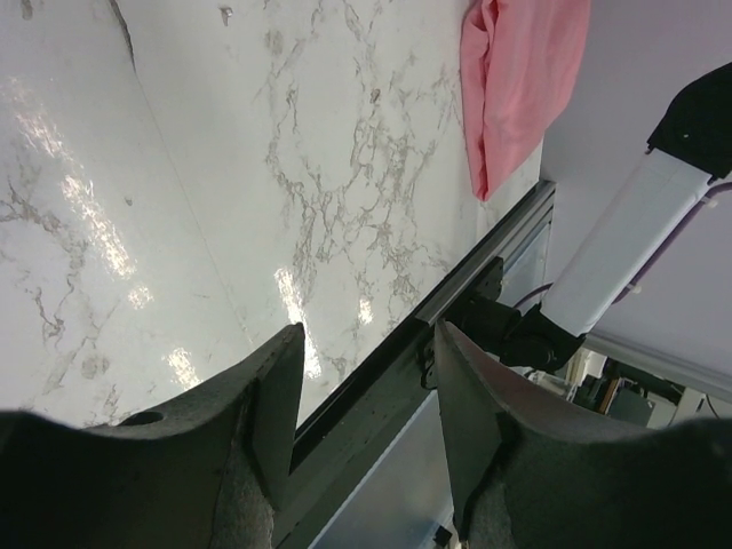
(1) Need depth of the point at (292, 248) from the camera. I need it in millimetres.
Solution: 306 millimetres
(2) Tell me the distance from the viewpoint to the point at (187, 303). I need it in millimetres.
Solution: 254 millimetres
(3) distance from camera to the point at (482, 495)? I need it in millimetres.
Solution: 86 millimetres
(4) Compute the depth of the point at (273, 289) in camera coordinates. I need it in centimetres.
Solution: 30.5 centimetres
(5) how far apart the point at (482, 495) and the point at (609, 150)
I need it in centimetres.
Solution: 69.3 centimetres
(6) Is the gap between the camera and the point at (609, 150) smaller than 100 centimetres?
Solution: yes
